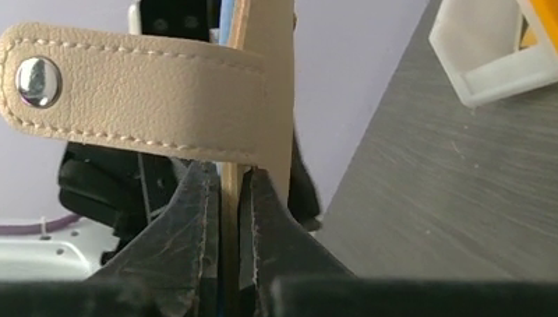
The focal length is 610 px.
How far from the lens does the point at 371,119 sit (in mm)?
790

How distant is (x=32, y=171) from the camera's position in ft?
2.653

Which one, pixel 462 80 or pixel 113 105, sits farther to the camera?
pixel 462 80

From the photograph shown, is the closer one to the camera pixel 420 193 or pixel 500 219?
pixel 500 219

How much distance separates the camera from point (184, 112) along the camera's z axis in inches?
4.12

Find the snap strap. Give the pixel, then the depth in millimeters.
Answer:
[126,92], 103 millimeters

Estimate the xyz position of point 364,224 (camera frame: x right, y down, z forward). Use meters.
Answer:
(0.092, 0.070, 0.671)

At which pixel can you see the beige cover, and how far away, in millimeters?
[265,23], 130 millimeters

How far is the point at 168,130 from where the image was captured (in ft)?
0.343

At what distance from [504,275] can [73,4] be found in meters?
0.625

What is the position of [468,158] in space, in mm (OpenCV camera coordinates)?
(162, -1, 532)

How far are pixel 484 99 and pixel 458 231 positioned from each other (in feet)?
0.352

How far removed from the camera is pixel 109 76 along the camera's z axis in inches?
4.06

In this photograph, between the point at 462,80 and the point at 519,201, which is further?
the point at 462,80

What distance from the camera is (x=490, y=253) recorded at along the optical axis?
17.65 inches

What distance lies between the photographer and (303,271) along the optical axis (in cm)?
8.3

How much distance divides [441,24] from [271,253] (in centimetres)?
45.8

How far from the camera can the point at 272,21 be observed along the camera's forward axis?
13.4 centimetres

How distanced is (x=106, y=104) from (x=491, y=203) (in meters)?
0.417
